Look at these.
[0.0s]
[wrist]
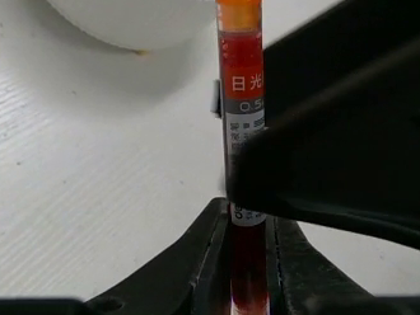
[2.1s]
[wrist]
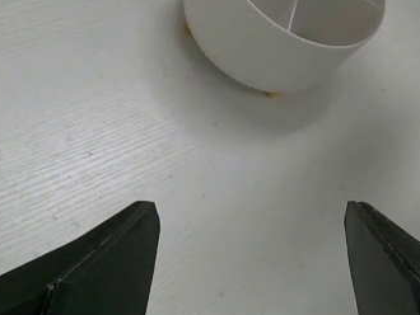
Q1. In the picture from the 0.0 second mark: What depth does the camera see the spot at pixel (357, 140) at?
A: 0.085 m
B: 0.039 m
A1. A

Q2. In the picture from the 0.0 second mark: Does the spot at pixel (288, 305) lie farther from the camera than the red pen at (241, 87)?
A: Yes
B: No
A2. B

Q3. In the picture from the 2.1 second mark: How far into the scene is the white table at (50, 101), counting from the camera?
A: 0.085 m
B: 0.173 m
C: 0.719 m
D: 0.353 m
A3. D

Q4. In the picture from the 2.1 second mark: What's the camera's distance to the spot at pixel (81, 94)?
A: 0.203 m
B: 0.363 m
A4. B

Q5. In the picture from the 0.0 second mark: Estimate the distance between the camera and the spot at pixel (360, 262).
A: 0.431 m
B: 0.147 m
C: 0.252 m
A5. A

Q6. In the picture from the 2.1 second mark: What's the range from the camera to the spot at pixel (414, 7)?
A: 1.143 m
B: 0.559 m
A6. B

